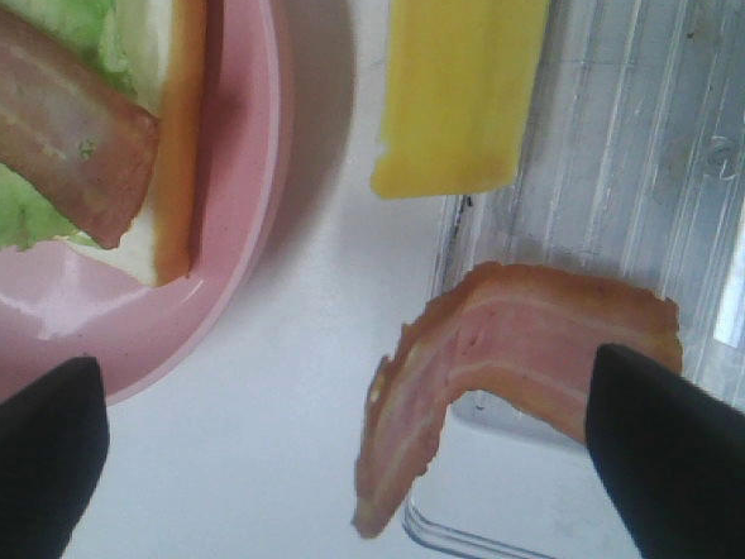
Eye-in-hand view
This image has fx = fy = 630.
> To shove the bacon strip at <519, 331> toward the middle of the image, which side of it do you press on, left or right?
Right.
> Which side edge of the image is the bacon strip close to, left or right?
Right.
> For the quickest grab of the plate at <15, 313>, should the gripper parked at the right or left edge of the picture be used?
Left.
